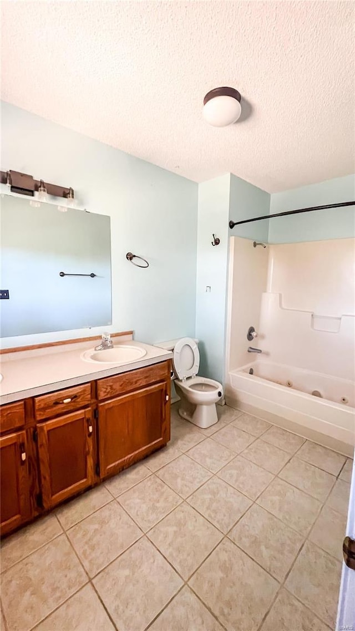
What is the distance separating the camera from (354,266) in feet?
8.19

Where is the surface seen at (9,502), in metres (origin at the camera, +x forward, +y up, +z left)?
(1.25, -0.94, 0.84)

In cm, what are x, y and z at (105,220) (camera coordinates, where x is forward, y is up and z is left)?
(205, 78, 60)

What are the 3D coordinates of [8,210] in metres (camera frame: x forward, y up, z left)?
(1.60, 0.67, 1.08)

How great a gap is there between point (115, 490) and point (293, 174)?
10.2 feet

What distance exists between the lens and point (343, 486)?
1.71 metres

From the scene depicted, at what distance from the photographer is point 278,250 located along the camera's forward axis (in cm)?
303

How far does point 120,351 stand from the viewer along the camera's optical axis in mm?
2025

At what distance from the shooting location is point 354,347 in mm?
2516

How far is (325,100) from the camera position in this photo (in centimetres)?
147

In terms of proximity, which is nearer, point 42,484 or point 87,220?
point 42,484

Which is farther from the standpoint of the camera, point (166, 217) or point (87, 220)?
point (166, 217)

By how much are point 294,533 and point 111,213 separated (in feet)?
8.15

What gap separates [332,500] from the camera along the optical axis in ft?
5.20

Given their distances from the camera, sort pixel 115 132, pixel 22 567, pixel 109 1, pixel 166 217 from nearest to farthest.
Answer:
pixel 109 1 → pixel 22 567 → pixel 115 132 → pixel 166 217

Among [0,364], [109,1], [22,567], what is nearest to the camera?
[109,1]

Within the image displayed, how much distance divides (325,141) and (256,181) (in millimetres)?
844

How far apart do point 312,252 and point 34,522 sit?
3.26 m

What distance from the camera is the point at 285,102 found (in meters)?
1.50

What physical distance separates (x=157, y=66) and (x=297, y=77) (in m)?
0.74

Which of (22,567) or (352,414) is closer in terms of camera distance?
(22,567)

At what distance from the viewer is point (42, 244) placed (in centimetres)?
174

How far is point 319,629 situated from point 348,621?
0.78 m
